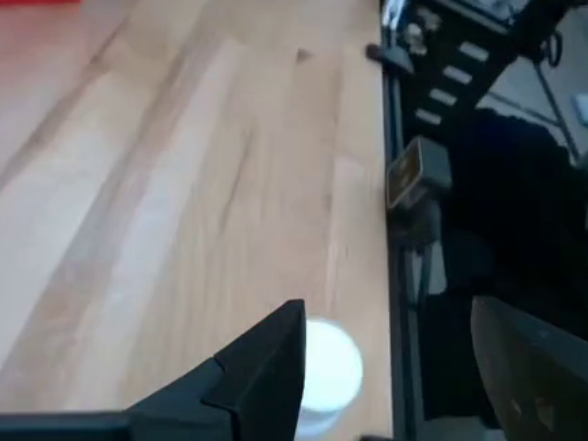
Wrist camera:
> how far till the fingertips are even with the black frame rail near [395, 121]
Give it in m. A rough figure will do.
approx. 0.35 metres
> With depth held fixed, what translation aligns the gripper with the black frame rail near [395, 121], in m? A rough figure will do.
right by 0.04 metres / up by 0.01 metres
